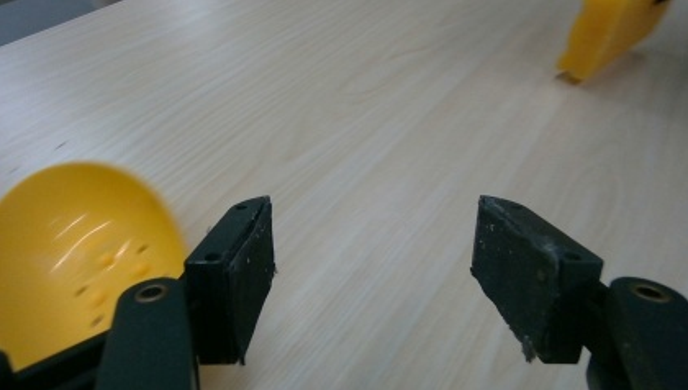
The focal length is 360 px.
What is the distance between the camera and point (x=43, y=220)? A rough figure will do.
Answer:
about 18cm
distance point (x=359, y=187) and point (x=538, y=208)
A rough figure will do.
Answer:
about 12cm
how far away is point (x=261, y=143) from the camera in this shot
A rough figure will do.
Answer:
about 27cm
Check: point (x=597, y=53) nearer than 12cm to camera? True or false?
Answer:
false
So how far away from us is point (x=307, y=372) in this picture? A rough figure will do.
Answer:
about 17cm
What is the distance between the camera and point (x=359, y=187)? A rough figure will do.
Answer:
about 24cm
